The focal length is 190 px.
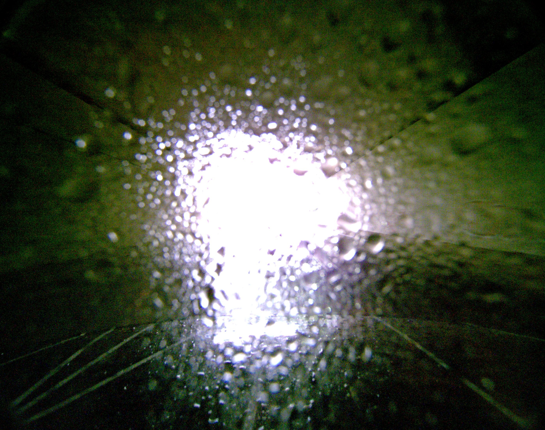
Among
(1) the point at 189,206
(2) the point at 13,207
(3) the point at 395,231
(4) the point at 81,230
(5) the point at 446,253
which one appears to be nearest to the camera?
(2) the point at 13,207

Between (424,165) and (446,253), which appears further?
(424,165)

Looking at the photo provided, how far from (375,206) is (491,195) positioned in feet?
24.6

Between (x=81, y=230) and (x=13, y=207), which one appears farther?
(x=81, y=230)

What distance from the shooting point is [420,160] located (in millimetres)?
9700

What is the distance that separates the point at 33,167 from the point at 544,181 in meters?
13.9

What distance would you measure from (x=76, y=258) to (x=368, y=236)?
1434cm

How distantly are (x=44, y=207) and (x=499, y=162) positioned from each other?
46.2 ft

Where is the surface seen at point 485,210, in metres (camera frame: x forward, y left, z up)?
(6.75, -7.47, 0.23)

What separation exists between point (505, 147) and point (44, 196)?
14.1 m

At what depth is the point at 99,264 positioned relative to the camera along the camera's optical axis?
6206 mm

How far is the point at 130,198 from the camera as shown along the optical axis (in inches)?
343

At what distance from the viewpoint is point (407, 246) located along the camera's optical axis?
29.0ft

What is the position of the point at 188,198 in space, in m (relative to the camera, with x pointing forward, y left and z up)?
(14.69, 6.50, 1.46)

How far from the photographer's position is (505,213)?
6129mm

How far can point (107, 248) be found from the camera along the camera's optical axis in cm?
746

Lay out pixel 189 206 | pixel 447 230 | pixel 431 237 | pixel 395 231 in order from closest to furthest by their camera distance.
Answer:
1. pixel 447 230
2. pixel 431 237
3. pixel 395 231
4. pixel 189 206

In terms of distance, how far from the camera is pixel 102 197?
7.31 meters

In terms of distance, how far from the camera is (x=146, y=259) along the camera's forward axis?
7.02 metres

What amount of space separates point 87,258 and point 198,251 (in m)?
3.65

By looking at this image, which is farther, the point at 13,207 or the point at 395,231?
the point at 395,231

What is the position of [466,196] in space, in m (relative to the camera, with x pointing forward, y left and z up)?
(7.39, -7.46, 0.79)

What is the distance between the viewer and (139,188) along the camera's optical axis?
367 inches
